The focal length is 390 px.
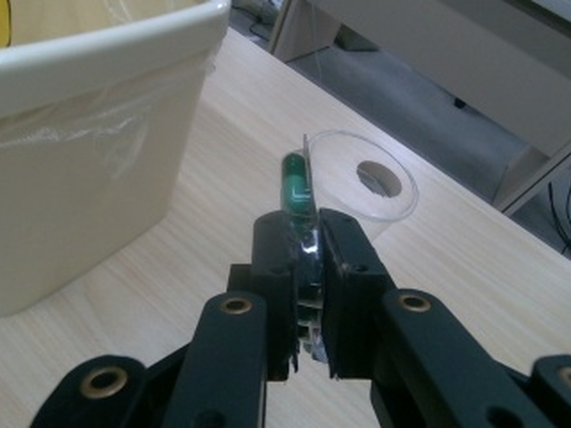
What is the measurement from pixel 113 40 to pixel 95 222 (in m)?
0.101

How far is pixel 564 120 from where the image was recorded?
129.5 centimetres

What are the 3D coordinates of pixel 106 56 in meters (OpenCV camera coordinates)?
(-0.060, -0.053, 0.127)

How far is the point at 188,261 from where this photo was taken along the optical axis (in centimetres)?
25.5

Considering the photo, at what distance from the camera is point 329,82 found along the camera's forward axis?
180.3 cm

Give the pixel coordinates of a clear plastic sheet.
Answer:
(309,222)

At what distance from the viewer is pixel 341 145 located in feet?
1.327

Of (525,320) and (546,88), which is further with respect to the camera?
(546,88)

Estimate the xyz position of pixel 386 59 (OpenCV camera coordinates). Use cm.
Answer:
(56.7, -87.1, 221.1)

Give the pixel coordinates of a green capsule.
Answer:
(295,189)

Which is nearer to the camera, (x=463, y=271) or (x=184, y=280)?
(x=184, y=280)

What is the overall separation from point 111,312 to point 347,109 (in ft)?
1.125

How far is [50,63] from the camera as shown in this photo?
11.2 centimetres

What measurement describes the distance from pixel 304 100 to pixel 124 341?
0.319m

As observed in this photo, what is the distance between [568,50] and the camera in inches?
47.06

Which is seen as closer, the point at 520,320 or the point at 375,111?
the point at 520,320

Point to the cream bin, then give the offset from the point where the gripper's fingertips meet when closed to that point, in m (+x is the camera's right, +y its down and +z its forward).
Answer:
[41,168], offset (-0.094, -0.023, 0.026)

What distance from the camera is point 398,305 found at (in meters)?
0.069

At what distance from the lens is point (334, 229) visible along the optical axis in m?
0.095
